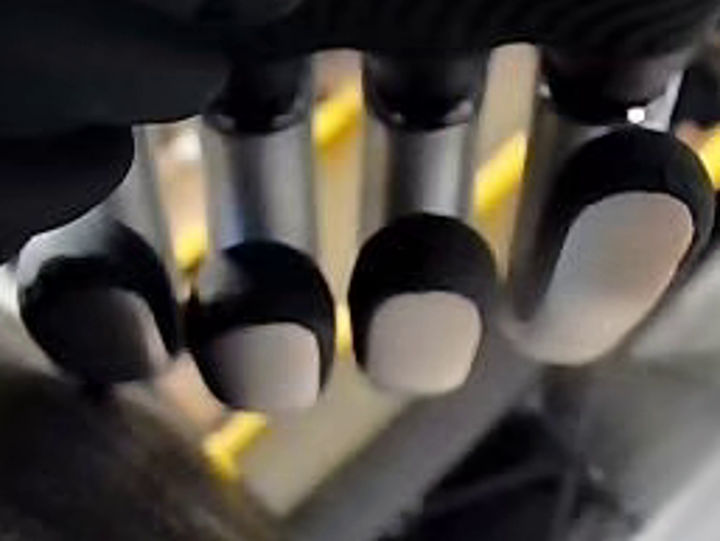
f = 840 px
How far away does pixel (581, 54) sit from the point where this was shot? 4 inches
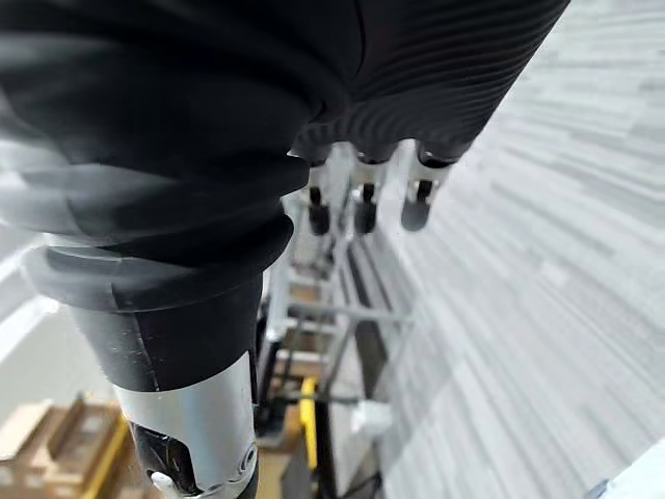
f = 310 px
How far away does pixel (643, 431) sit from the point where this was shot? 22 inches
